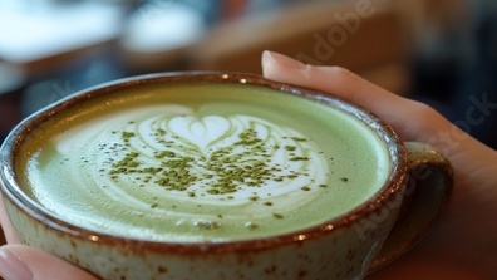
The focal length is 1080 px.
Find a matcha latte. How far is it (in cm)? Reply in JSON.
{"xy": [202, 163], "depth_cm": 32.8}
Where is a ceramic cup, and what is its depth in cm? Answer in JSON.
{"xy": [241, 264], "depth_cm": 27.2}
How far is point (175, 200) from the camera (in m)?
0.304
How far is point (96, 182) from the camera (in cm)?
31.7
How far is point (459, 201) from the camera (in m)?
0.391
